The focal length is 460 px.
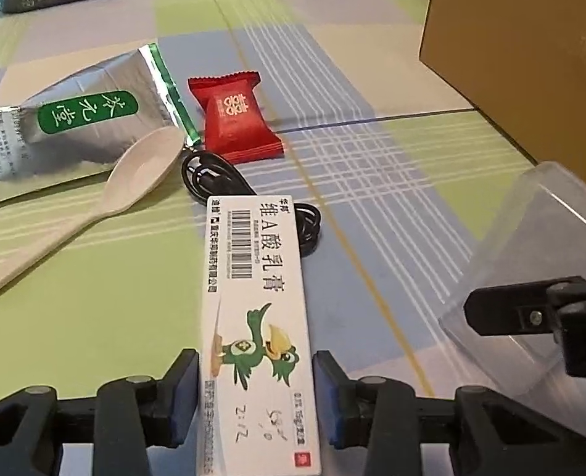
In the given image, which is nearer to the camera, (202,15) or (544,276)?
(544,276)

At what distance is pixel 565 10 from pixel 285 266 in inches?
9.66

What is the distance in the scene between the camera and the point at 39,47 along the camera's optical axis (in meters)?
0.371

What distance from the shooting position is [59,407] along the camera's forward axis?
0.283 ft

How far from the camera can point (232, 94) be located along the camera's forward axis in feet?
0.917

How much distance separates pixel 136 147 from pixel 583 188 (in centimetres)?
22.6

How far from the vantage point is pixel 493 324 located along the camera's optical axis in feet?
0.503

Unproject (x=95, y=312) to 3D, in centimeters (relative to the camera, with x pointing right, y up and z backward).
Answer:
(-8.7, -3.3, -19.0)

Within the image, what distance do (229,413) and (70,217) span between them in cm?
15.3

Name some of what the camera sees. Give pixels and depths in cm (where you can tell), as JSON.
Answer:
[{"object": "silver-green pouch", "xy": [21, 134], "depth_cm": 22.1}, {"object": "black cable", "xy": [218, 180]}, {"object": "cream spoon", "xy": [82, 220], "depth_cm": 22.3}, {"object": "red candy", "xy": [234, 118], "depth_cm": 27.3}, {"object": "long white ointment box", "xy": [255, 300], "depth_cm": 15.7}, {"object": "clear case", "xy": [545, 257]}]

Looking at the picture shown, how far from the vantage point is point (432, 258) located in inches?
9.14

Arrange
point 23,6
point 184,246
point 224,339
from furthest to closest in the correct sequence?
1. point 23,6
2. point 184,246
3. point 224,339

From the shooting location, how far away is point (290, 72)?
1.164 ft

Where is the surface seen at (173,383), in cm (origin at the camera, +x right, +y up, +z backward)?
(-3.0, -3.7, -11.1)

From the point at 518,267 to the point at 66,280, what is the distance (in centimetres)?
19.8

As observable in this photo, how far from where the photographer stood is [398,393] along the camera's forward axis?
9.6cm

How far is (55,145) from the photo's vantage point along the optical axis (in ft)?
0.760

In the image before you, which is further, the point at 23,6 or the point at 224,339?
the point at 23,6
